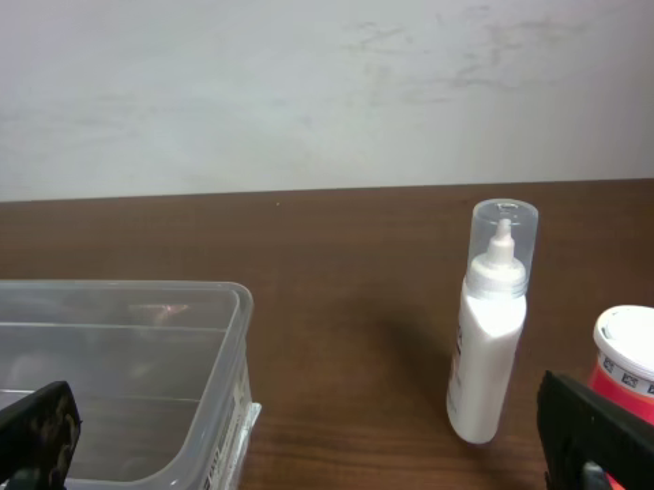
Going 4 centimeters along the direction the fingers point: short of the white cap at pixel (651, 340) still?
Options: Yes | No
Yes

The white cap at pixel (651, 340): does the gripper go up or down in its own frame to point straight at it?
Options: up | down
down

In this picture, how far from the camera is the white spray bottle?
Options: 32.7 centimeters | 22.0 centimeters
22.0 centimeters

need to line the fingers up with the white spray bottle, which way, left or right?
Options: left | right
right

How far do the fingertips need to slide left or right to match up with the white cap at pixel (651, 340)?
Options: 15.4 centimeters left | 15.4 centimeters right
15.4 centimeters right

